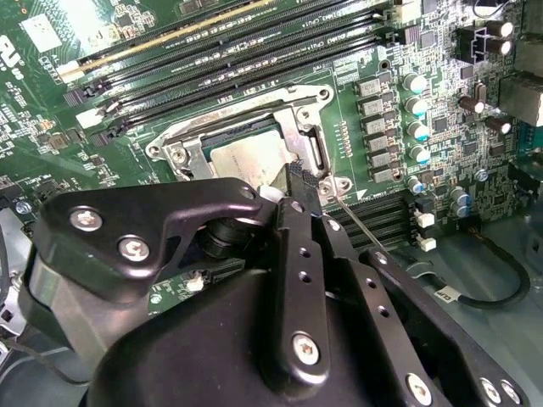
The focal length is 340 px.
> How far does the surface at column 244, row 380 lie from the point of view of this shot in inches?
2.5 inches
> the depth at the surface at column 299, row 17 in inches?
5.9 inches
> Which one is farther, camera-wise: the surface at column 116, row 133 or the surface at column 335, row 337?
the surface at column 116, row 133
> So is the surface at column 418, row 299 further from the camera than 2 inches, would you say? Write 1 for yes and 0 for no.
1
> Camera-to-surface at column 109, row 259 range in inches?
2.7 inches
